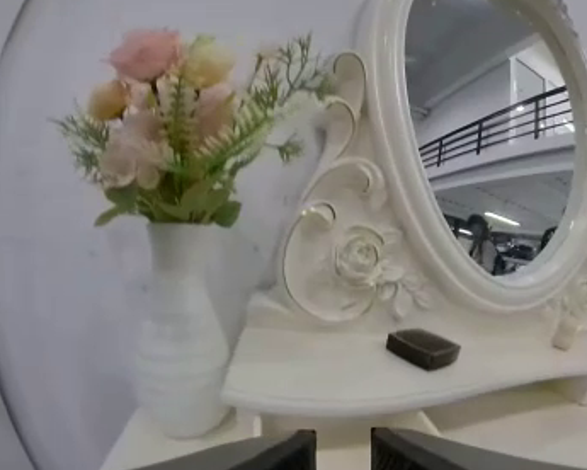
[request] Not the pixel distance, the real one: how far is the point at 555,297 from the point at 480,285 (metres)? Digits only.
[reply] 0.220
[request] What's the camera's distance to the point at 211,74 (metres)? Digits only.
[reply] 0.149
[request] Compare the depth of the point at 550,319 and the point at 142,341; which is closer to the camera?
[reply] point at 142,341
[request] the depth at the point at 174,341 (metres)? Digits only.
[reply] 0.204
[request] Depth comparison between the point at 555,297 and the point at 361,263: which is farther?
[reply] point at 555,297
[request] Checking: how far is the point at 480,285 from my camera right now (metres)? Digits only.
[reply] 0.287
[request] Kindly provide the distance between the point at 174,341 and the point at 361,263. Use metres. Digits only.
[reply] 0.198
